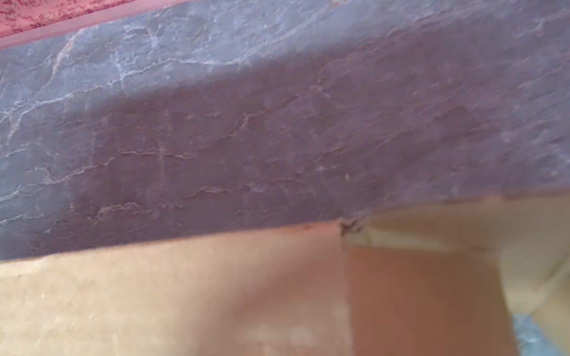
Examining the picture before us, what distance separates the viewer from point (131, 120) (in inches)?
13.71

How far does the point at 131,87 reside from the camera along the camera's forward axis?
35.9 cm

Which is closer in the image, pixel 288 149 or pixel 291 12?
pixel 288 149

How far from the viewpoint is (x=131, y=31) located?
14.87 inches

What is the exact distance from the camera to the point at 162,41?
364 millimetres

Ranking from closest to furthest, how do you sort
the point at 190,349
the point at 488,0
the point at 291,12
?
the point at 190,349 < the point at 488,0 < the point at 291,12

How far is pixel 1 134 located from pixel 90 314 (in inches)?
13.69

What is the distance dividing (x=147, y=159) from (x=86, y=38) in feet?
0.466

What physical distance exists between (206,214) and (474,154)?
16.6 cm

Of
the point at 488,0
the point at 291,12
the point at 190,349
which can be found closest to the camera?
the point at 190,349

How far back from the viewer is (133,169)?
1.092ft

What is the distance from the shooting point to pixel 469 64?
0.927 ft

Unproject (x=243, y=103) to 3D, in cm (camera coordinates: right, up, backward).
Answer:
(-3.2, 4.9, -32.2)

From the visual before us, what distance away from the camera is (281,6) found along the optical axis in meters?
0.338

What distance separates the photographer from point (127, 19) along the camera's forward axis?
384 mm

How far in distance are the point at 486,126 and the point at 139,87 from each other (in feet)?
0.818

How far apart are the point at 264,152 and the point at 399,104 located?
89 millimetres

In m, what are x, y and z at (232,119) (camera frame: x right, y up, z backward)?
(-0.040, 0.038, -0.320)

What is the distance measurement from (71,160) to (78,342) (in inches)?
10.63

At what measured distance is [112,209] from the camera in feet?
1.075

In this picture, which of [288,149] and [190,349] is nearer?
[190,349]

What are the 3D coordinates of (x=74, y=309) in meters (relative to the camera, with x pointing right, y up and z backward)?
(-0.062, -0.036, -0.123)

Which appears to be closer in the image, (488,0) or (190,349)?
(190,349)
